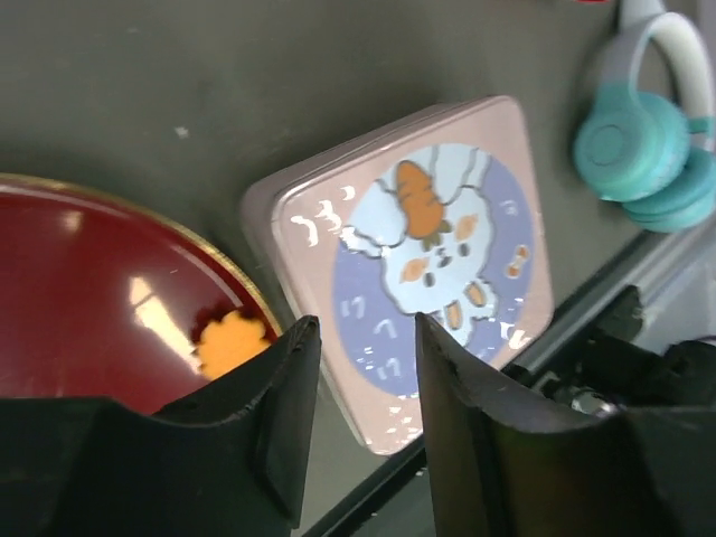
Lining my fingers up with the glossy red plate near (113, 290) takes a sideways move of 5.4 inches left.
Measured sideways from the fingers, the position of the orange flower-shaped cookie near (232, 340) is 3.2 inches left.
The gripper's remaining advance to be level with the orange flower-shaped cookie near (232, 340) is 2.2 inches.
